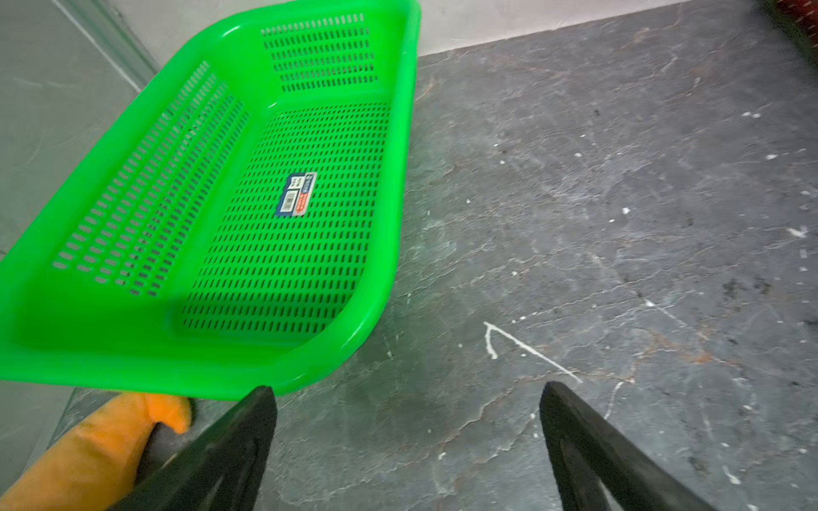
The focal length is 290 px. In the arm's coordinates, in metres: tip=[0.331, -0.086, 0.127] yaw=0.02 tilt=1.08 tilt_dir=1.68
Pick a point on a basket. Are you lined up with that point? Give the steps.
Basket: at (401, 177)
Where the gripper would land if it went straight down: (435, 430)
Offset right in the picture ≈ -0.008 m
Offset up in the picture ≈ 0.119 m
Picture right, in the arm's axes = (cos(yaw), sin(yaw)) = (cos(0.02), sin(0.02)) = (1.000, 0.020)
Picture up, in the arm's axes = (-sin(yaw), cos(yaw)) = (-0.020, 1.000)
Move = offset right · picture right + offset up · picture up = -0.008 · (1.000, 0.020) + 0.119 · (-0.020, 1.000) = (-0.010, 0.119) m
New position = tip + move = (0.331, -0.086) + (-0.010, 0.119) = (0.321, 0.033) m
Distance to move = √((-0.010)² + 0.119²) = 0.119 m
Lined up (within 0.02 m)? 0.119 ≥ 0.02, so no
